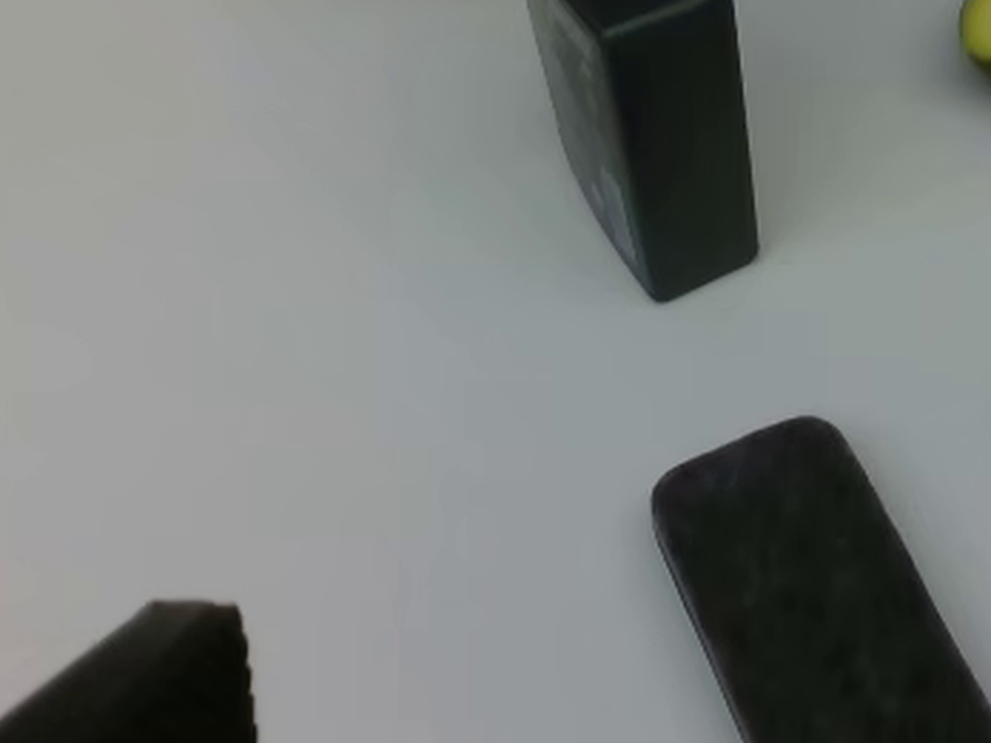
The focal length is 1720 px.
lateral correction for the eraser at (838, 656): Right
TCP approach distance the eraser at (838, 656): 8 inches
